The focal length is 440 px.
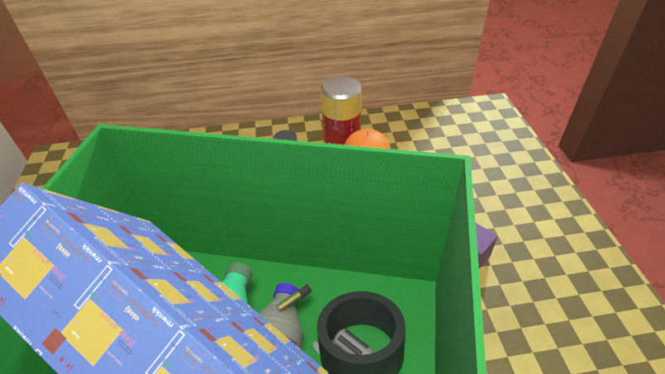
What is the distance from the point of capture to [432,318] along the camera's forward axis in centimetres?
54.9

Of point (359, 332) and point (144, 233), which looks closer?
point (144, 233)

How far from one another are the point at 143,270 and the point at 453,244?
30.4 centimetres

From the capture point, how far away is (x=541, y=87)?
2233 millimetres

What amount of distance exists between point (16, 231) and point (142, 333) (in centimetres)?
9.6

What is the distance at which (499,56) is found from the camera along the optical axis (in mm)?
2459

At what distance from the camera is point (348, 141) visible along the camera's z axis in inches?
27.93

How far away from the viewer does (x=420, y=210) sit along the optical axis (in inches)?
19.49

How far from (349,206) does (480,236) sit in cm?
19.6

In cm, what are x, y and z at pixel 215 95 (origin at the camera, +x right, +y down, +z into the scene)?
(-26.3, -20.5, 99.6)

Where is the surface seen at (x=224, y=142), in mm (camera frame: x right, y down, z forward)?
(-115, -47, 472)

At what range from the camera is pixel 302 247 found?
58.2 cm

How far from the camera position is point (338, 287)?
0.585 meters

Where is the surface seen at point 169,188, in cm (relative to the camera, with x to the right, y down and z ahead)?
(-19.8, 0.2, 54.2)

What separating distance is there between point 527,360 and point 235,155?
40.8cm

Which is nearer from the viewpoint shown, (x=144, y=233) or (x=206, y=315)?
(x=206, y=315)

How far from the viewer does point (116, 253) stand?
25.9cm

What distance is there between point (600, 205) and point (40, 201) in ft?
6.029

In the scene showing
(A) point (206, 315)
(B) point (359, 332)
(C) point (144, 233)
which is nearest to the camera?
(A) point (206, 315)

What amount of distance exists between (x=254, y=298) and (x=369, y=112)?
0.443 meters

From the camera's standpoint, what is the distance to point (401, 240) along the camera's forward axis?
53.8cm

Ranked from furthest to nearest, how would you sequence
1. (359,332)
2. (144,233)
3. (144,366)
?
(359,332), (144,233), (144,366)
